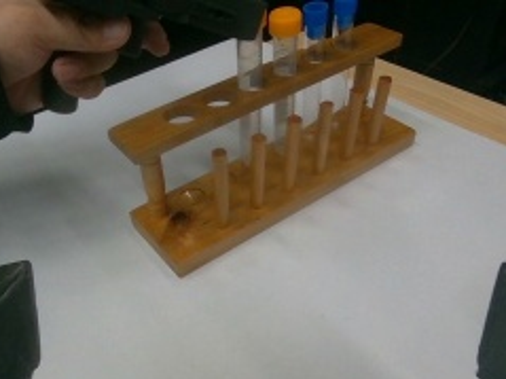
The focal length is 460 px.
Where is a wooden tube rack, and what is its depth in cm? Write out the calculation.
Position in the image: (197, 219)
Endpoints: (148, 200), (386, 100)
Size in pixels = √((386 - 148)² + (200 - 100)²) = 258 px
Real size ≈ 19.3 cm
Depth = focal length × real size / size in pixels = 460 × 19.3 / 258 = 34.4 cm
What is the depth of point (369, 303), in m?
0.285
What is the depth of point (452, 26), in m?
1.355
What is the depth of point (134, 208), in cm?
36.4
